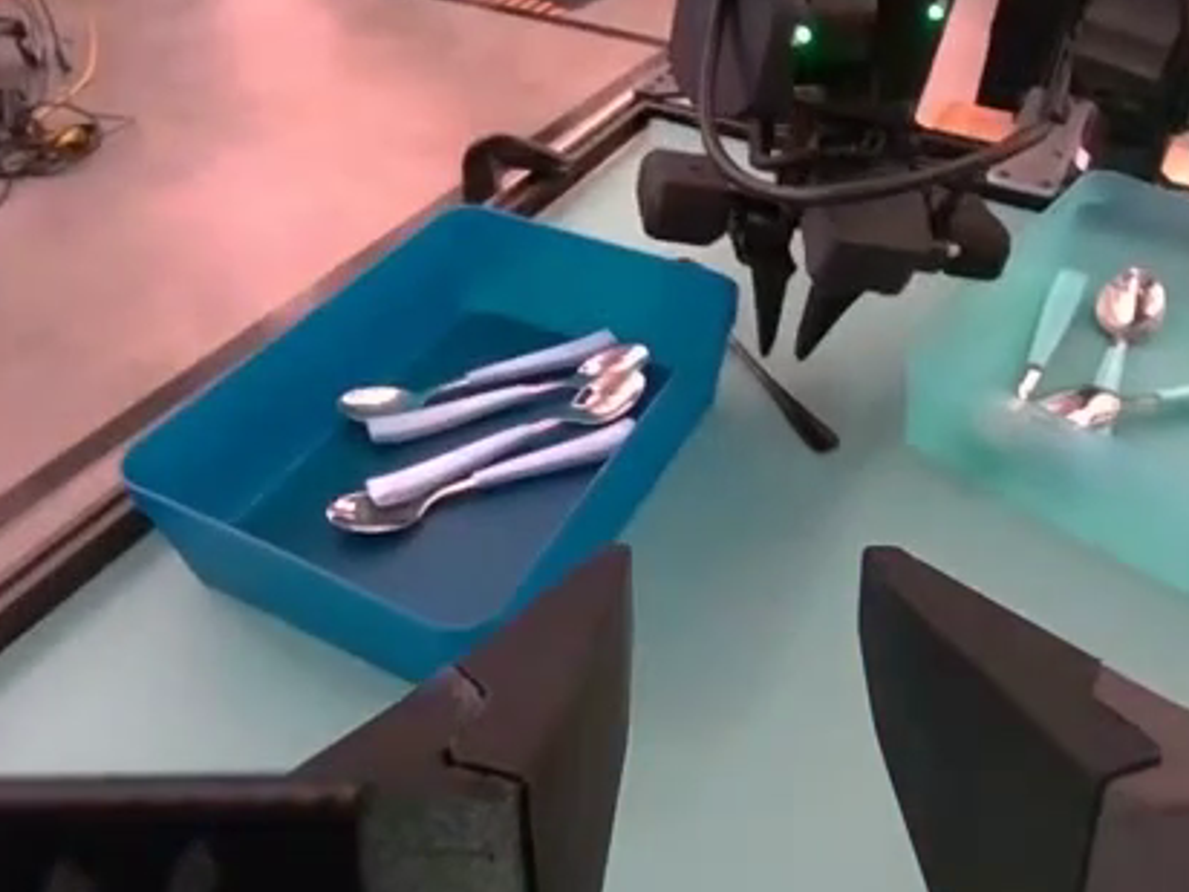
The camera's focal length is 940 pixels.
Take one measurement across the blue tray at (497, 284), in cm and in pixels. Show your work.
Physical size ≈ 27.4 cm
Opposite edges: (234, 596), (678, 263)
Apparent size = √((678 − 234)² + (596 − 263)²) = 555 px
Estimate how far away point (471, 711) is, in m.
0.067
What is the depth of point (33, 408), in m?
1.838
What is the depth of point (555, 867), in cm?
6.7
